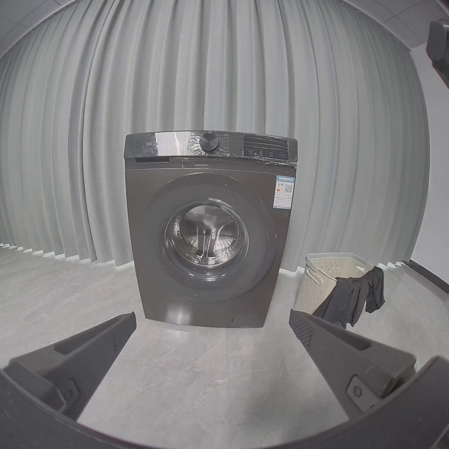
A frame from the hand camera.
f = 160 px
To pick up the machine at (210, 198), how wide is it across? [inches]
Roughly 23.0 inches.
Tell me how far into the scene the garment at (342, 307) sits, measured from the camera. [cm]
It's 52.3 centimeters away.
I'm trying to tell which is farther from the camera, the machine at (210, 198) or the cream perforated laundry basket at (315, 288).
That would be the cream perforated laundry basket.
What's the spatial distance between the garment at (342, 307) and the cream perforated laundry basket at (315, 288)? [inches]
Estimated: 6.0 inches.
